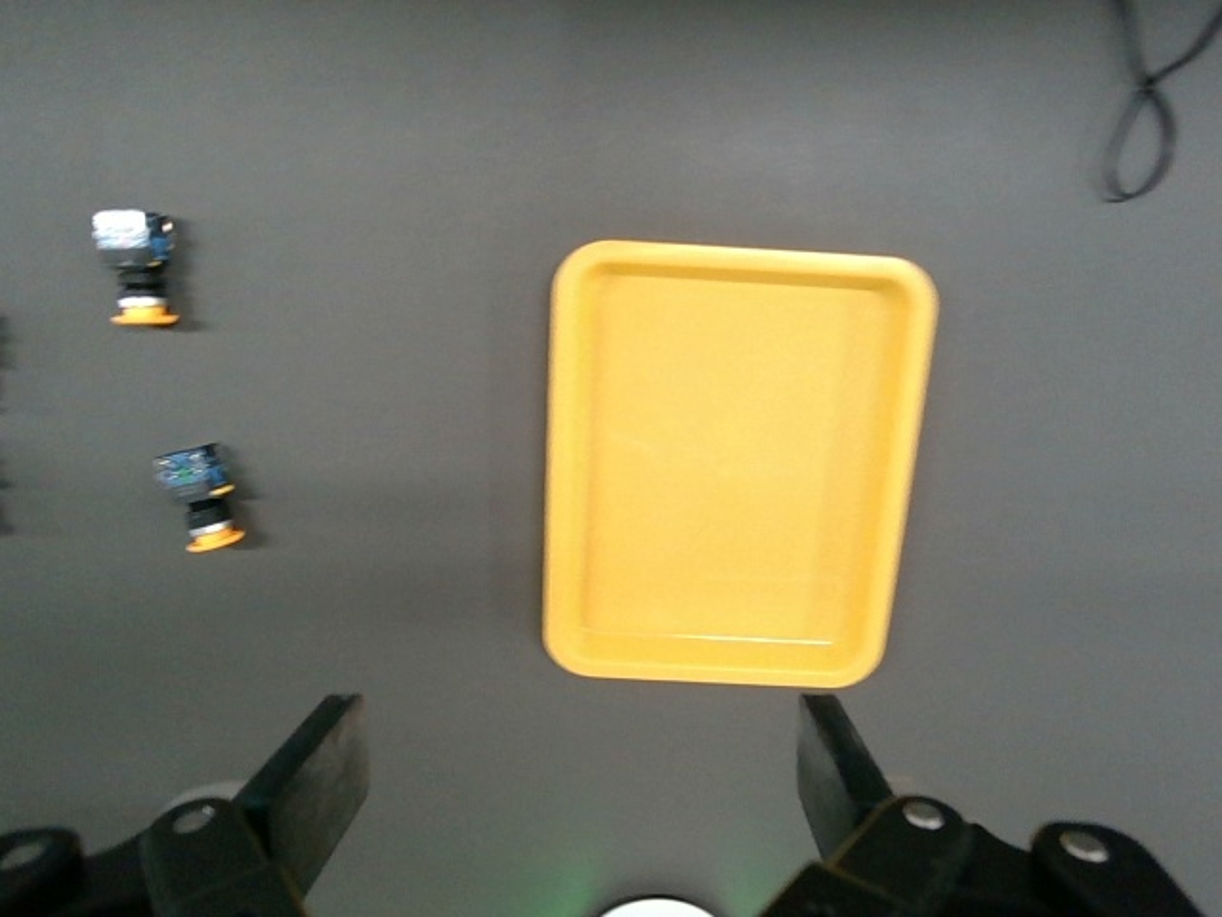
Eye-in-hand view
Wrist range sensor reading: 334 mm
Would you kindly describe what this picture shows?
A robot's black gripper is open over a grey surface with an empty yellow tray, two small blue, black and orange objects on the left, and a black cable at the top right.

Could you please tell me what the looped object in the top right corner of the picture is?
A thin black cable

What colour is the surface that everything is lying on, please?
The surface is grey.

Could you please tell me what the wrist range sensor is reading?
334 mm

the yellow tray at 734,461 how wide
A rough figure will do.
27 centimetres

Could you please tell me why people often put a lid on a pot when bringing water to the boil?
A lid keeps heat and steam in, so the water boils faster and uses less energy.

